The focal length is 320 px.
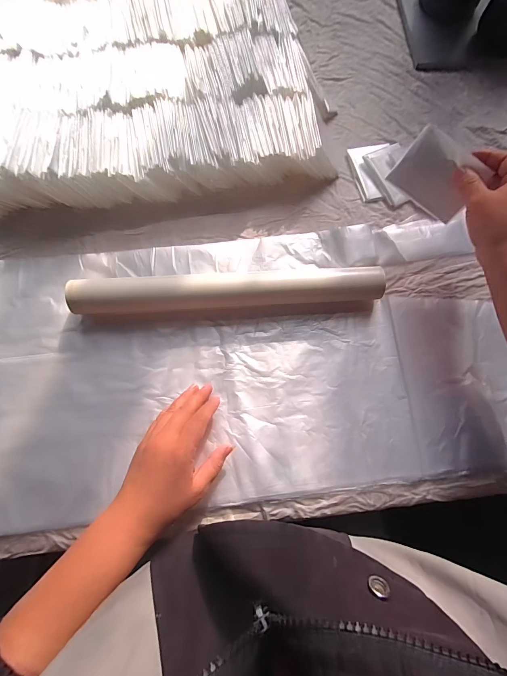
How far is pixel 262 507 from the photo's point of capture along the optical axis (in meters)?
0.346

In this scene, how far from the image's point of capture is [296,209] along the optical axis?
0.433 metres

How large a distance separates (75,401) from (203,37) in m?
0.498

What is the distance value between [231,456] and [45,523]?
0.204m

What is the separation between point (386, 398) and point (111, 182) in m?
0.418

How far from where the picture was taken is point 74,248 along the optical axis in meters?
0.405

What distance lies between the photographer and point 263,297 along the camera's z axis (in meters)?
0.384

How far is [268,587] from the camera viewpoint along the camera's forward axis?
17.0cm

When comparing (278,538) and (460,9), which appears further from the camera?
(460,9)

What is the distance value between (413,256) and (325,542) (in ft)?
1.204

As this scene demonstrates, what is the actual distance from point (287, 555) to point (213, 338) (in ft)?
0.826

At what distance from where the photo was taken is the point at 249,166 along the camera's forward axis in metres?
0.395

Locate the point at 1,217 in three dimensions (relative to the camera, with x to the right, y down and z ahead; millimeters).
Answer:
(-325, -155, 412)

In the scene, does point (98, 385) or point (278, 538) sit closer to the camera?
point (278, 538)

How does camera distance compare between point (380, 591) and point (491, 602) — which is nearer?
point (380, 591)

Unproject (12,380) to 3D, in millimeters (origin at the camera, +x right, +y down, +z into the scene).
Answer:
(-271, 47, 359)

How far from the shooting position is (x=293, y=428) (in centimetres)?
36.3

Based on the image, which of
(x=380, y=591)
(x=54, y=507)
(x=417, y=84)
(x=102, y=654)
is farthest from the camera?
(x=417, y=84)

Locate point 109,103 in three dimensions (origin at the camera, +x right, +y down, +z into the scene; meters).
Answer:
(-0.176, -0.286, 0.390)

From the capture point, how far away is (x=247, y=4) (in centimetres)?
44.2

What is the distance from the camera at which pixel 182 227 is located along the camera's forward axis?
0.417m

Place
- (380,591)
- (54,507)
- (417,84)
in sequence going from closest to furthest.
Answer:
(380,591)
(54,507)
(417,84)

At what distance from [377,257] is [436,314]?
103 millimetres
